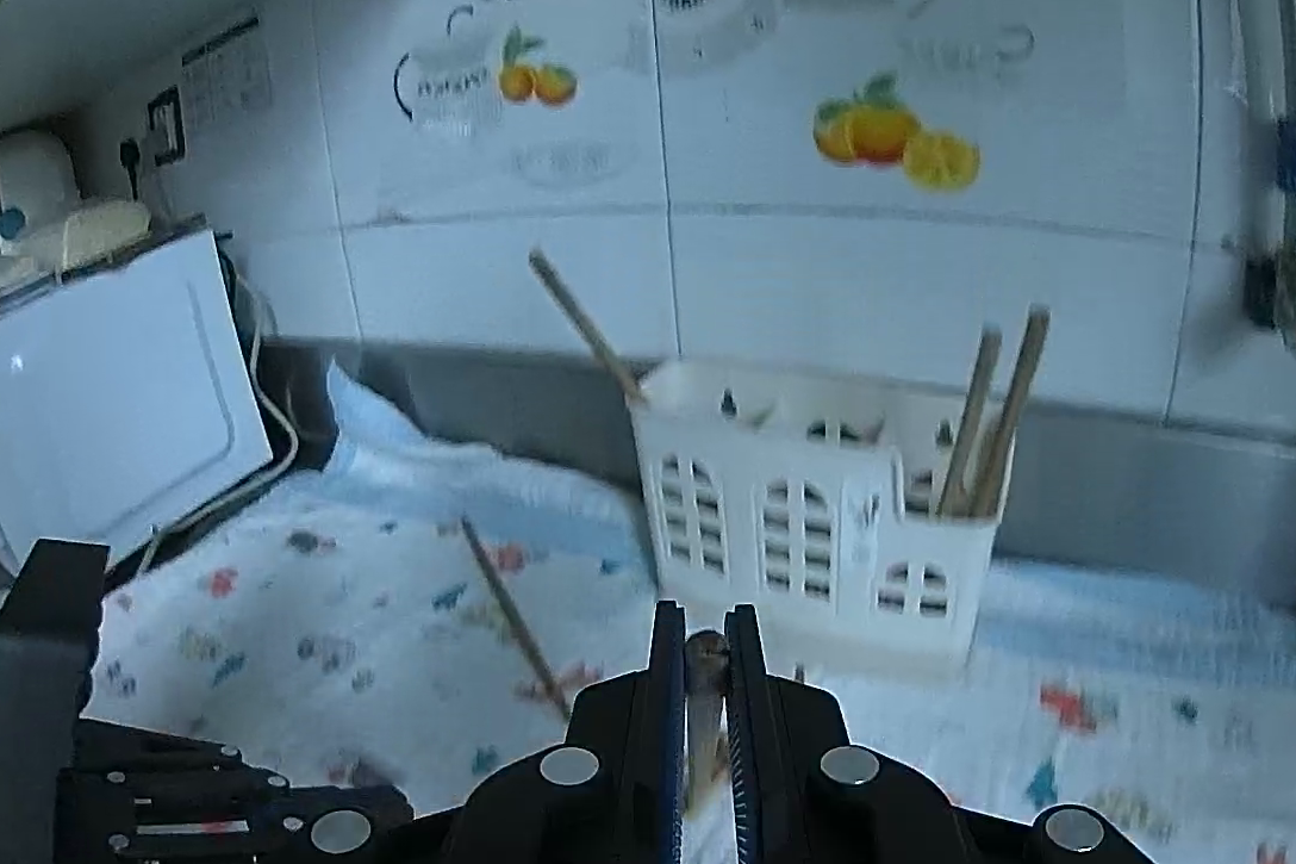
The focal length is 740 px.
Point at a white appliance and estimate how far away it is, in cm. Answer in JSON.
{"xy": [98, 408], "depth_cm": 47.1}
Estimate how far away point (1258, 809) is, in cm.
24.7
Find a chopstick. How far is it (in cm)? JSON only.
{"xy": [521, 633], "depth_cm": 42.9}
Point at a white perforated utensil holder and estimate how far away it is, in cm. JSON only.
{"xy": [786, 488], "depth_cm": 35.0}
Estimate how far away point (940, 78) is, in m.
0.362
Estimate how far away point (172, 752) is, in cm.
20.4
